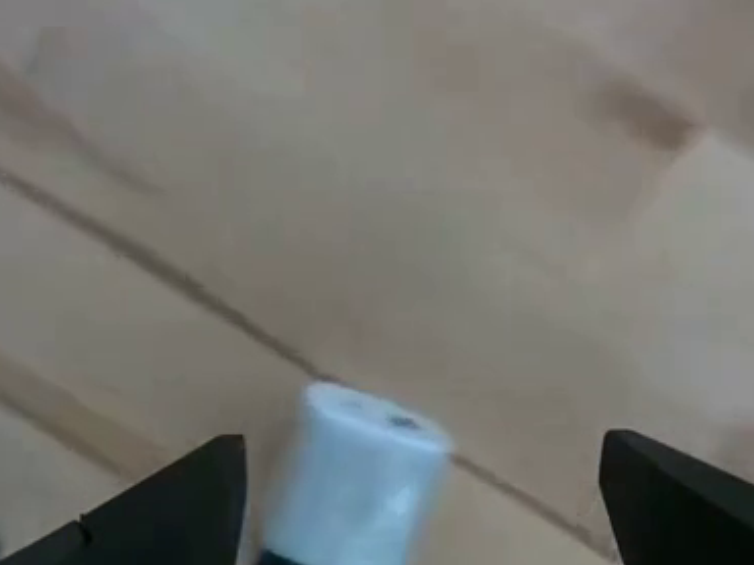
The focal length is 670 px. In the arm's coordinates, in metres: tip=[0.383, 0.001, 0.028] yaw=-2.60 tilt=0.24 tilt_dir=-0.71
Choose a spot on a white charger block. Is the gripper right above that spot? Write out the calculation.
White charger block: at (369, 451)
Spot straight below the gripper: (441, 448)
Offset right in the image ≈ -0.013 m
Offset up in the image ≈ 0.001 m
Image right, in the arm's axes = (cos(yaw), sin(yaw)) = (cos(-2.60), sin(-2.60)) = (-0.857, -0.516)
Image up, in the arm's axes = (-sin(yaw), cos(yaw)) = (0.516, -0.857)
Move = offset right * image right + offset up * image up = -0.013 * (-0.857, -0.516) + 0.001 * (0.516, -0.857) = (0.012, 0.006) m
Target = tip + move = (0.383, 0.001) + (0.012, 0.006) = (0.395, 0.007) m
Distance to move = sqrt(0.012^2 + 0.006^2) = 0.013 m
Lined up (within 0.02 m)? 0.013 < 0.02, so yes
